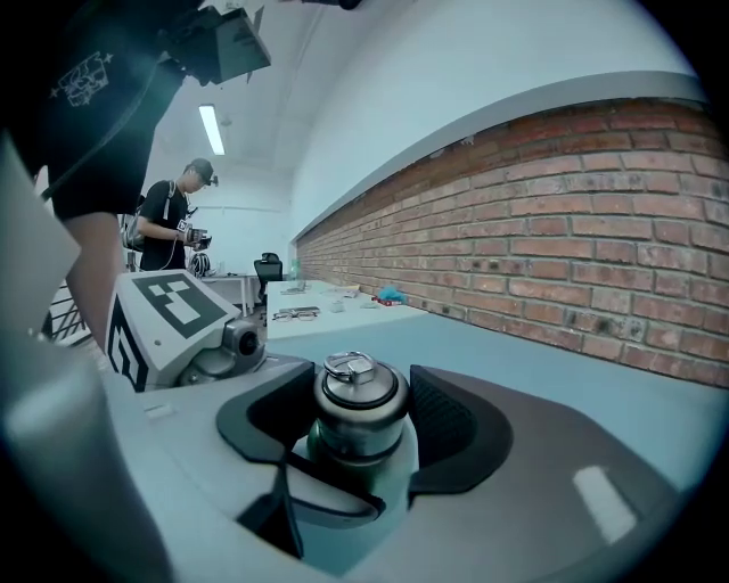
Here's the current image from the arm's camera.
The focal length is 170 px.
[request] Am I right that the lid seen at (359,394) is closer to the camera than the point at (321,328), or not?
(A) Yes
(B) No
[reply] (A)
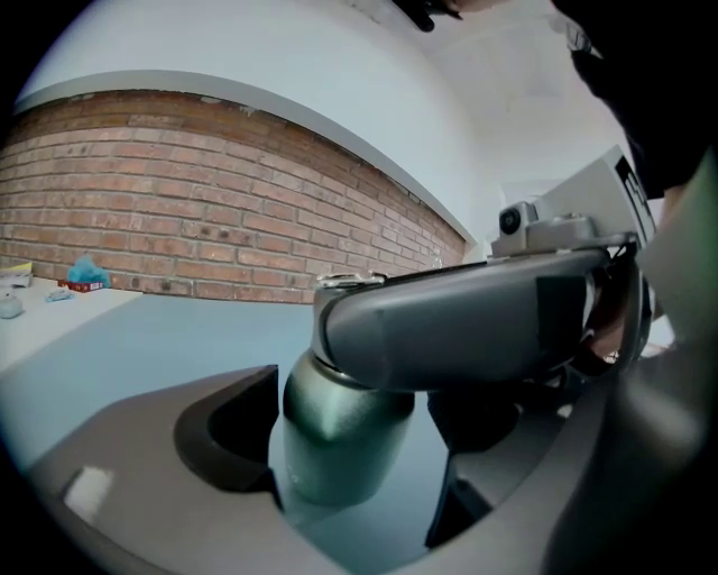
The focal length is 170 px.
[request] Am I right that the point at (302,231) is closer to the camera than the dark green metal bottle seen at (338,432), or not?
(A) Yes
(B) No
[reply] (B)
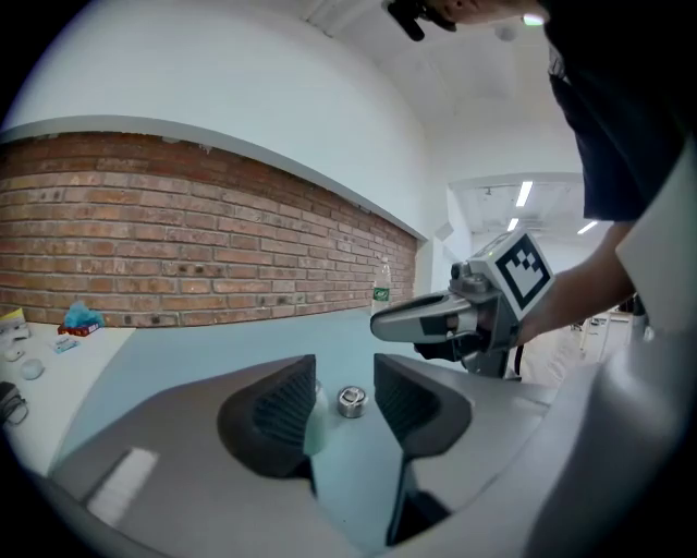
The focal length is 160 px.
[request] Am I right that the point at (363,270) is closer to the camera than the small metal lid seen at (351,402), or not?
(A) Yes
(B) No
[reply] (B)
